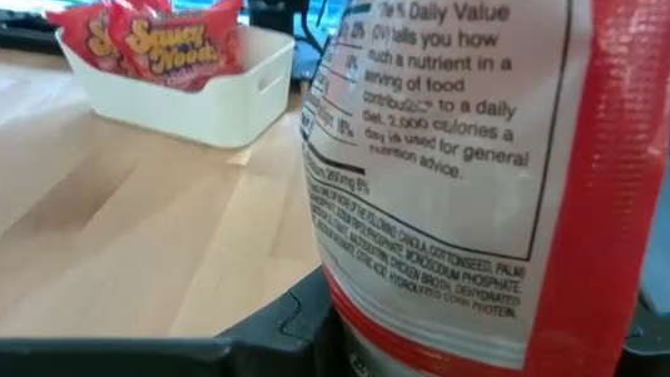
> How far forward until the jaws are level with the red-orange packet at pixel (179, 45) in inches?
Around 12.7 inches to go.
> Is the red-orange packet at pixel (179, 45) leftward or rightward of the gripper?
Left, as far as I can tell.
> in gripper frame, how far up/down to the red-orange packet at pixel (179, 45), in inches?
You'd move 2.0 inches up.
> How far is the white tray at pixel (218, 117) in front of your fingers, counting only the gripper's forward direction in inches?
Around 11.6 inches to go.
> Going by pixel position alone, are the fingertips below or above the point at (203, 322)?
The fingertips appear above the point at (203, 322) in the picture.
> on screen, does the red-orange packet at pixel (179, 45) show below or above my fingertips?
In the image, the red-orange packet at pixel (179, 45) is above the fingertips.
